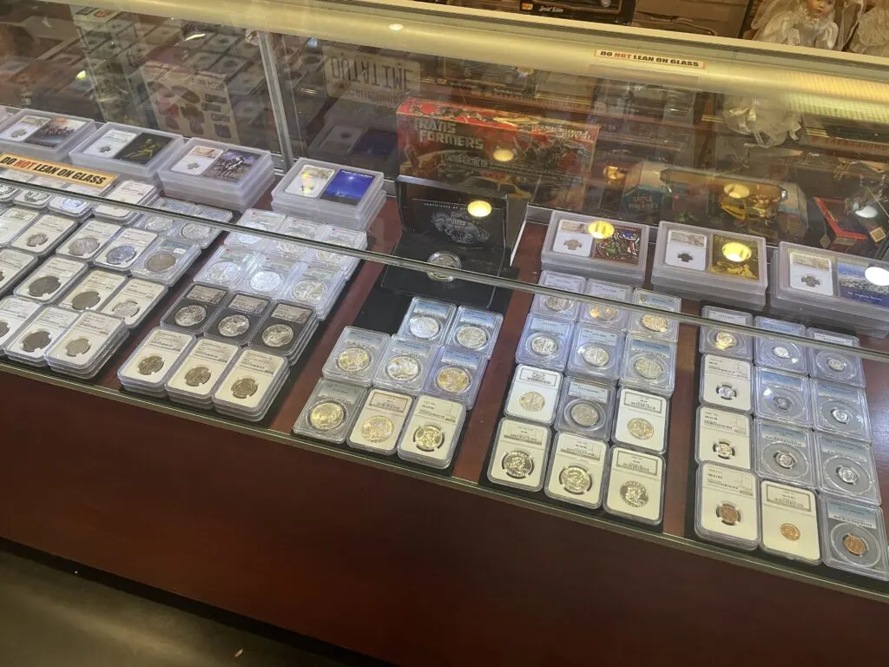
From the viewpoint of this photo, the plastic coin holder at (727, 506) is 70 centimeters away.
By my estimate, the spot at pixel (859, 528) is 68 centimeters from the camera.
The camera sees the spot at pixel (391, 543) at a depth of 84 centimeters.
The range from the camera to the spot at pixel (143, 147) is 93 centimeters.
The direct distance between the spot at pixel (391, 543) and the plastic coin holder at (727, 506) works out to 32 centimeters.
The estimated depth of the spot at pixel (760, 232) from the camera is 82 centimeters.
Measured point to point, the spot at pixel (143, 147) and the spot at pixel (760, 232) are 65 centimeters apart.
